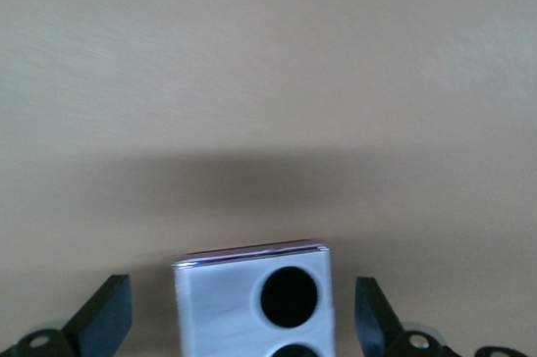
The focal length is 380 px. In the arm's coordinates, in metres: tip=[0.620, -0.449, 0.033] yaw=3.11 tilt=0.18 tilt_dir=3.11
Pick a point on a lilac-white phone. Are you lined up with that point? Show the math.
Lilac-white phone: at (237, 315)
Spot straight below the gripper: (241, 274)
Gap right in the image ≈ -0.002 m
Gap up in the image ≈ -0.019 m
Image right, in the arm's axes = (cos(yaw), sin(yaw)) = (cos(3.11), sin(3.11)) = (-1.000, 0.032)
Image up, in the arm's axes = (-sin(yaw), cos(yaw)) = (-0.032, -1.000)
Move = gap right × image right + gap up × image up = -0.002 × (-1.000, 0.032) + (-0.019) × (-0.032, -1.000) = (0.003, 0.019) m
Target = tip + move = (0.620, -0.449) + (0.003, 0.019) = (0.623, -0.430) m
Distance to move = √(0.003² + 0.019²) = 0.019 m
Lined up (within 0.02 m)? 0.019 < 0.02, so yes
